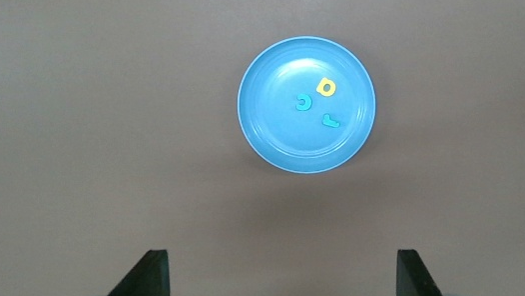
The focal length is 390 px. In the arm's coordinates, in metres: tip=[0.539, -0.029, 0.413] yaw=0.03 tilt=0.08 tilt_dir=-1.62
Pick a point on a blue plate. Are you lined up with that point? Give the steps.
Blue plate: pixel (306, 107)
Where the gripper would land: (303, 108)
Offset right in the picture ≈ 0.006 m
Offset up in the picture ≈ 0.001 m
Picture right, in the arm's axes = (cos(yaw), sin(yaw)) = (cos(0.03), sin(0.03)) = (1.000, 0.030)
Picture up, in the arm's axes = (-sin(yaw), cos(yaw)) = (-0.030, 1.000)
Move = offset right × picture right + offset up × picture up = 0.006 × (1.000, 0.030) + 0.001 × (-0.030, 1.000) = (0.006, 0.001) m
Goal = tip + move = (0.539, -0.029) + (0.006, 0.001) = (0.545, -0.028) m
Distance to move = √(0.006² + 0.001²) = 0.006 m
Lined up (within 0.02 m)? 0.006 < 0.02, so yes
